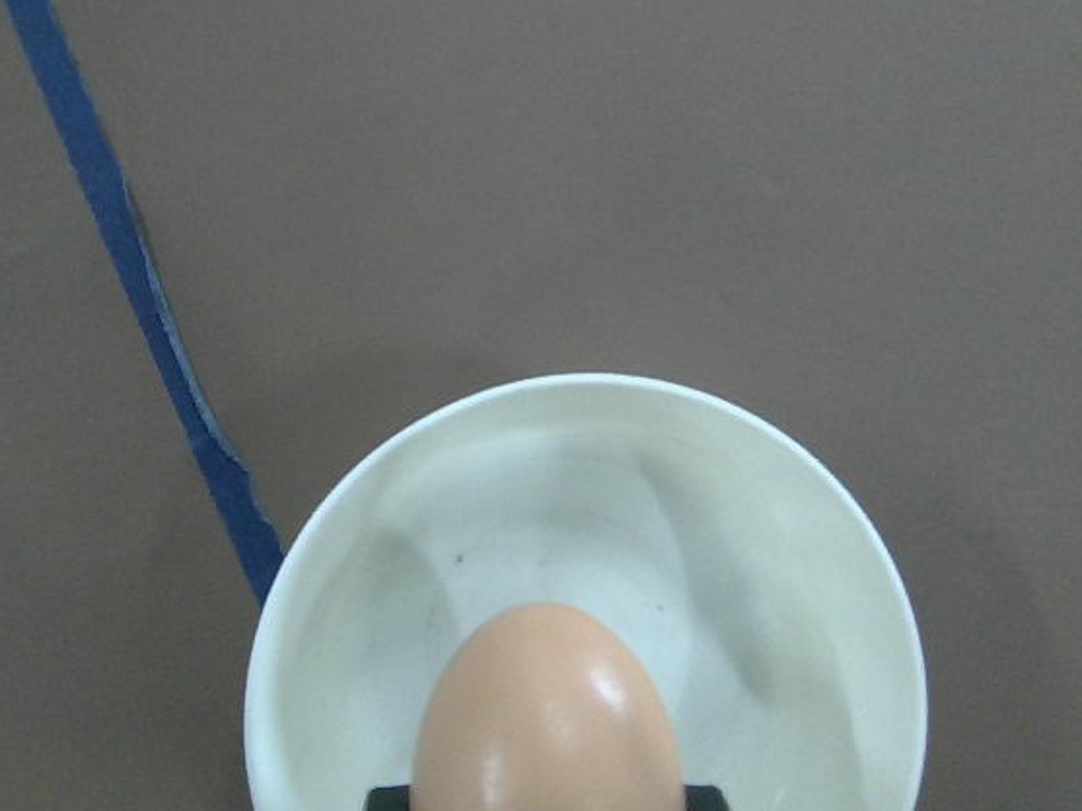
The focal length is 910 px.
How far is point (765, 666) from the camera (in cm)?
19.7
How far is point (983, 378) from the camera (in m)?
0.214
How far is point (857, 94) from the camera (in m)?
0.216
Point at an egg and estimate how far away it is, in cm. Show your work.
Position in the image: (547, 718)
Opposite edges: (429, 706), (662, 706)
Apparent size = 662 − 429 = 233 px
Actual size ≈ 4.2 cm
Depth = focal length × actual size ÷ apparent size = 910 × 4.2 ÷ 233 = 16.4 cm
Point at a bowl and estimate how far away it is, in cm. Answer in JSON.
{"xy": [639, 500], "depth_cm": 20.3}
